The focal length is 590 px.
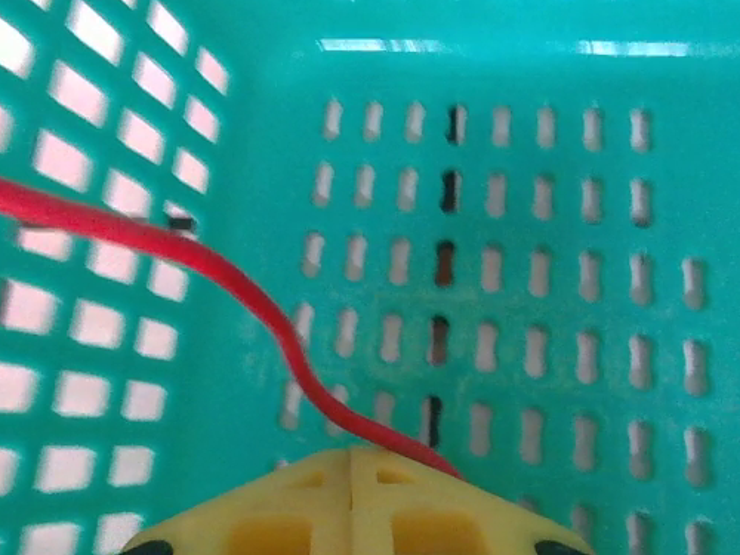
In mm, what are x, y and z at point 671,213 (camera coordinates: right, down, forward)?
(56, -12, 111)

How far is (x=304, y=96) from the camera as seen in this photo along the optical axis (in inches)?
5.07

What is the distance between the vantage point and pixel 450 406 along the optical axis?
4.26 inches

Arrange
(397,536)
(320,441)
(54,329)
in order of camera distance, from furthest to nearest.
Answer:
1. (320,441)
2. (54,329)
3. (397,536)

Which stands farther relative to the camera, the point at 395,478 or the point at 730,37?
the point at 730,37

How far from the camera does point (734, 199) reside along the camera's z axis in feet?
0.36

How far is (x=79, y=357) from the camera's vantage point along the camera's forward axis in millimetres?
97

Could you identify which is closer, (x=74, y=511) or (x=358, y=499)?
(x=358, y=499)

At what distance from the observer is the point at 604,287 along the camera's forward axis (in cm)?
11.0

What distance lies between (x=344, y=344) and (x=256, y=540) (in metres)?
0.05

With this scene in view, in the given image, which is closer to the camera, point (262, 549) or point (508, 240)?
point (262, 549)

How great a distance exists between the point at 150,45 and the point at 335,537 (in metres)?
0.09

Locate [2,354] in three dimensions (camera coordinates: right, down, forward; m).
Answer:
(-0.055, 0.011, 0.084)

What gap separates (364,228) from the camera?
119 millimetres

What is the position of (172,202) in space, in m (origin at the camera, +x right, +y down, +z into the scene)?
(-0.040, -0.015, 0.115)

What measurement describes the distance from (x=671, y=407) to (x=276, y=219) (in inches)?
3.23

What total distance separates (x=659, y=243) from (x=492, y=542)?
70 millimetres

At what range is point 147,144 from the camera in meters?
0.13

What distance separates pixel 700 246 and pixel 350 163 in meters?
0.07

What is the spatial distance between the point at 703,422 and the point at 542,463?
0.03 metres

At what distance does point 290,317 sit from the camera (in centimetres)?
11.7

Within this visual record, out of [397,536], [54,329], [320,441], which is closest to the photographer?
[397,536]

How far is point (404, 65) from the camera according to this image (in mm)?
127
